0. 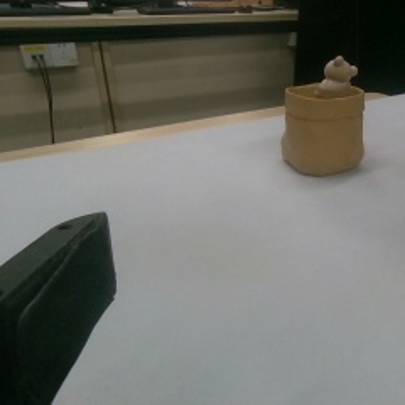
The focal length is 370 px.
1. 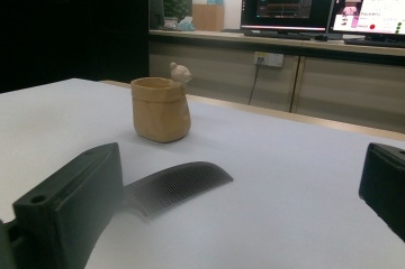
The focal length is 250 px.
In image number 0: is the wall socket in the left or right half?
left
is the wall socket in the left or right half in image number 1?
right
